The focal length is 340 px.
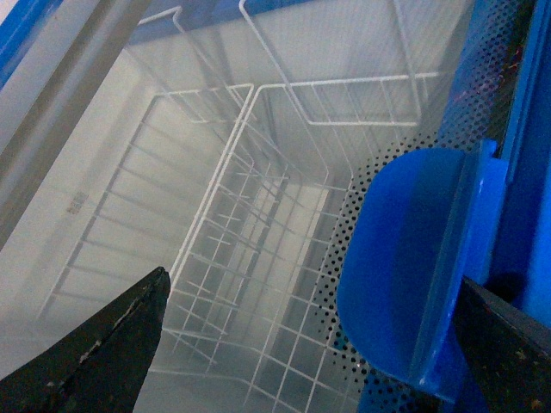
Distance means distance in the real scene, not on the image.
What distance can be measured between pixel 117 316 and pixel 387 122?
33.8cm

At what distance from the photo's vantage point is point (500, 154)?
115mm

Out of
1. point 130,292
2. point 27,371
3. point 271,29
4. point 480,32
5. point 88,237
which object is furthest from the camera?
point 88,237

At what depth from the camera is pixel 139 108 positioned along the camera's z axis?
50.3cm

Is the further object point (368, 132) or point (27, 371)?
point (368, 132)

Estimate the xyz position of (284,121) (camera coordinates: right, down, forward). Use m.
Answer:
(0.012, -0.117, 0.447)

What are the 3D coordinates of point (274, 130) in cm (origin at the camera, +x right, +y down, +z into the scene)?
(-0.1, -11.4, 48.2)

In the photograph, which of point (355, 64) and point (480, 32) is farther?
point (355, 64)

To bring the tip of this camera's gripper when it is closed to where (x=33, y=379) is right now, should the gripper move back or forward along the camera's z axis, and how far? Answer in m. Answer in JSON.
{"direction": "back", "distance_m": 0.041}

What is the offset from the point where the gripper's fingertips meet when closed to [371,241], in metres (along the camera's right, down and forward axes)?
(0.026, -0.011, 0.023)

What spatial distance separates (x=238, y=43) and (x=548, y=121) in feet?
1.008

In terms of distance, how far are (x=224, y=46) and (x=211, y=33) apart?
17 mm

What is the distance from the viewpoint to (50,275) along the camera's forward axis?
0.449 m

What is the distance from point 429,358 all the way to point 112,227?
503 millimetres

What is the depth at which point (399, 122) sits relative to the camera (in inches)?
13.70

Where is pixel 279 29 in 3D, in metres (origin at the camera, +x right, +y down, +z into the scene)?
(0.004, -0.163, 0.306)

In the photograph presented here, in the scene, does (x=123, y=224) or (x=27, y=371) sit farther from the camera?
(x=123, y=224)

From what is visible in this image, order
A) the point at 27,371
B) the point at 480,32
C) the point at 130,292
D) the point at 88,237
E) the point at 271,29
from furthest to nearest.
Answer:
1. the point at 88,237
2. the point at 271,29
3. the point at 480,32
4. the point at 130,292
5. the point at 27,371

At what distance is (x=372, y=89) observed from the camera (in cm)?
32.8

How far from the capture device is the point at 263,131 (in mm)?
497

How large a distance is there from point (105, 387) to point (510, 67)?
0.173 meters

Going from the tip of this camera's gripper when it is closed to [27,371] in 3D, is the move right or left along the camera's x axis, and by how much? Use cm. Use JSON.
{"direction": "left", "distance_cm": 5.4}

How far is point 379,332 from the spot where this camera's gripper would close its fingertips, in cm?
2.8

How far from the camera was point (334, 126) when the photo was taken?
40.7 centimetres

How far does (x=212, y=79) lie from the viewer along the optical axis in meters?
0.432

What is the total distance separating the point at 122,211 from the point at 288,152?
26.8cm

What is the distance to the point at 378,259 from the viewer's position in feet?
0.391
